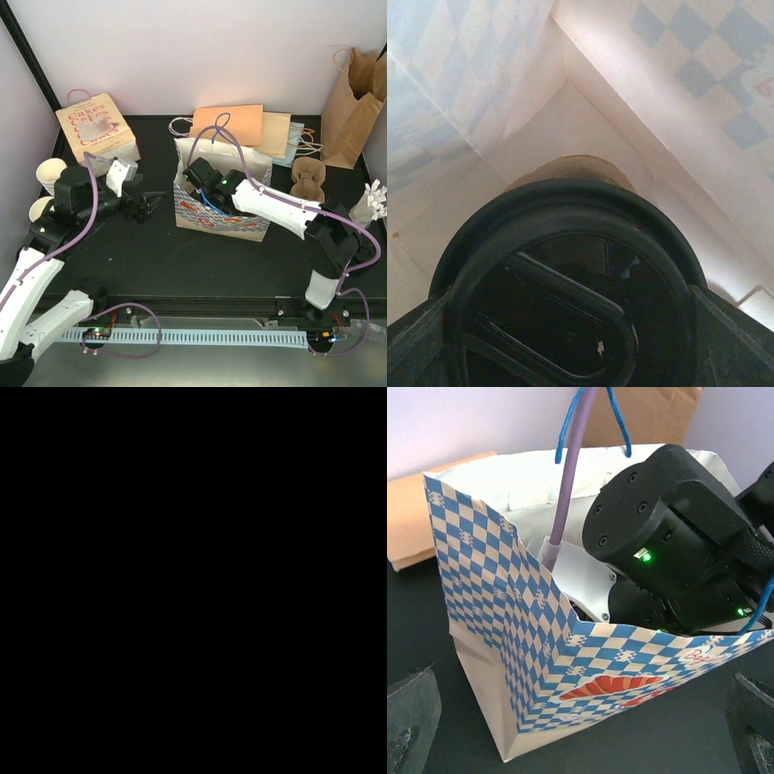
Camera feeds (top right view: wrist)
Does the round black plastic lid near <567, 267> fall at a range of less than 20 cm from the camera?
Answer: yes
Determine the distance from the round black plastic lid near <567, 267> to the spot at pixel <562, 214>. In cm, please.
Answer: 1.7
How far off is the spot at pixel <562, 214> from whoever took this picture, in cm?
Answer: 9.0
